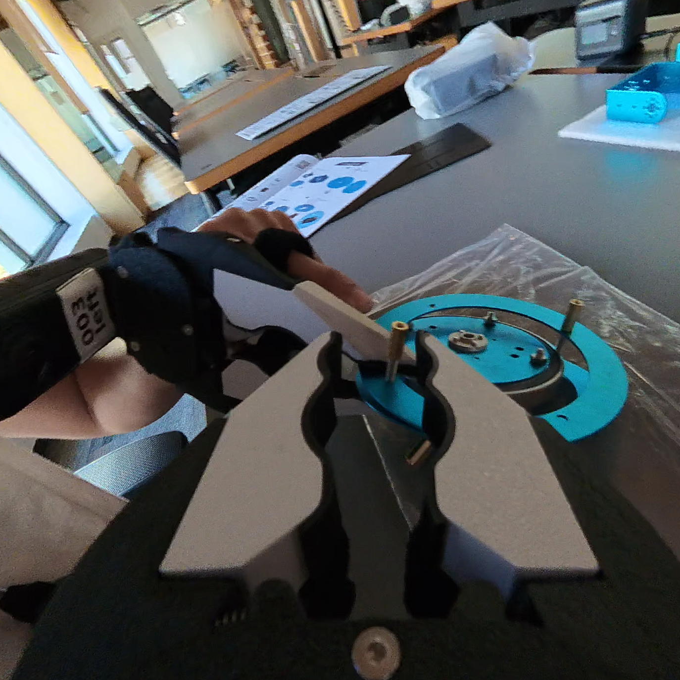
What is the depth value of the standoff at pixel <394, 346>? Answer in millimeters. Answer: The standoff at pixel <394, 346> sits about 158 millimeters away.
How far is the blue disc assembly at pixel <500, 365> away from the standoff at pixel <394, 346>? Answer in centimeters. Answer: Best guess: 5.6 centimeters.
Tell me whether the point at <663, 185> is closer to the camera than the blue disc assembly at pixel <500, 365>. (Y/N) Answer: N
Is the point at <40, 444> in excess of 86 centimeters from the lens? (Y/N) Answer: Y
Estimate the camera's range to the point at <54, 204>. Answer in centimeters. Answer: Approximately 432.5 centimeters.
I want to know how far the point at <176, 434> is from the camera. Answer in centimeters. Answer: Approximately 54.5 centimeters.
